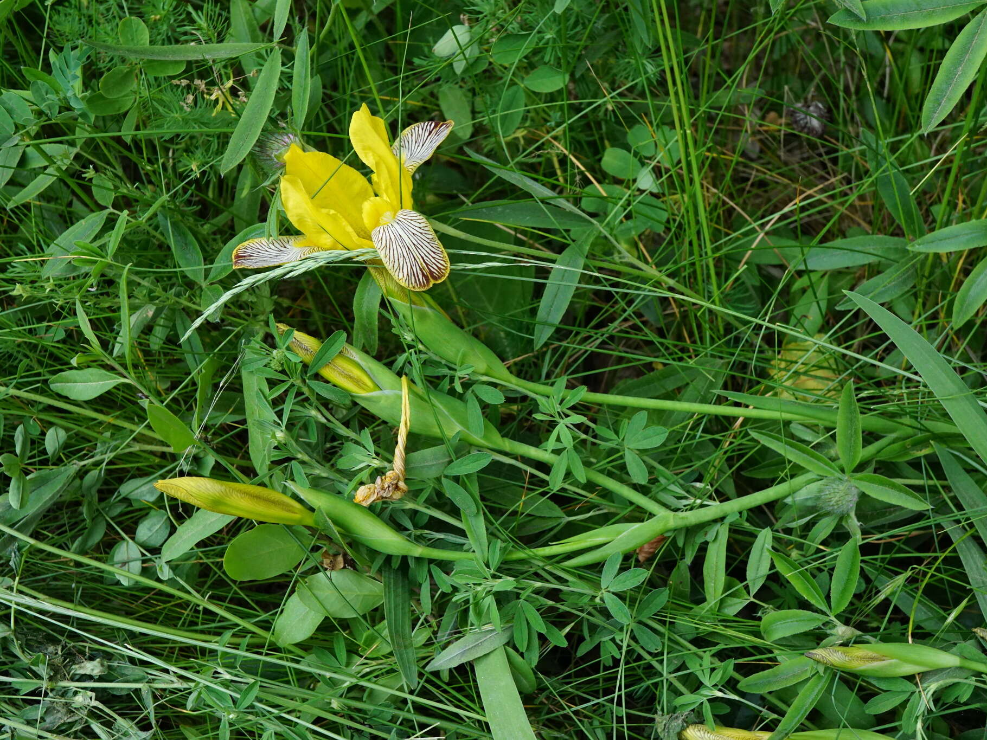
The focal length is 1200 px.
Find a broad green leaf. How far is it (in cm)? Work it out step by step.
Pixel: (178, 50)
Opposite edges: (85, 41), (265, 45)
Size in the image = √((265 - 85)² + (45 - 41)²) = 180 px
Physical size ≈ 5.0 cm
Depth = focal length · physical size / size in the image = 1200 · 5.0 / 180 = 33.3 cm
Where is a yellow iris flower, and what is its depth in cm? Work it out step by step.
Pixel: (360, 203)
Opposite edges: (236, 248), (449, 132)
Size in the image = √((449 - 236)² + (248 - 132)²) = 243 px
Physical size ≈ 6.6 cm
Depth = focal length · physical size / size in the image = 1200 · 6.6 / 243 = 32.6 cm
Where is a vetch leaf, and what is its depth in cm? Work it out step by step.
Pixel: (252, 113)
Opposite edges: (225, 173), (281, 50)
Size in the image = √((281 - 225)² + (173 - 50)²) = 135 px
Physical size ≈ 3.7 cm
Depth = focal length · physical size / size in the image = 1200 · 3.7 / 135 = 32.9 cm
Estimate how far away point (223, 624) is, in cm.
36.5
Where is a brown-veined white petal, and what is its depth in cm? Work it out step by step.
Pixel: (271, 251)
Opposite edges: (232, 256), (319, 248)
Size in the image = √((319 - 232)² + (256 - 248)²) = 87 px
Physical size ≈ 2.4 cm
Depth = focal length · physical size / size in the image = 1200 · 2.4 / 87 = 33.1 cm
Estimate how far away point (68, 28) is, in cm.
37.5
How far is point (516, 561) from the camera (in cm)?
33.8
